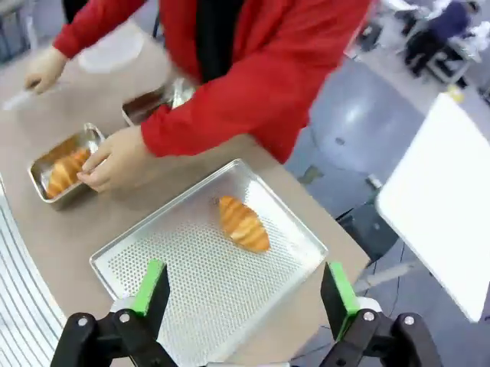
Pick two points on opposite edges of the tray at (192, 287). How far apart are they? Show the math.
True size ≈ 30.5 cm
Opposite edges: (159, 209), (264, 318)
Size in pixels = √((264 − 159)² + (318 − 209)²) = 151 px
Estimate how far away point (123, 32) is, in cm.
80.5
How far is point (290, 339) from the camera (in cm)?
49.1
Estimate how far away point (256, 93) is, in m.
0.407
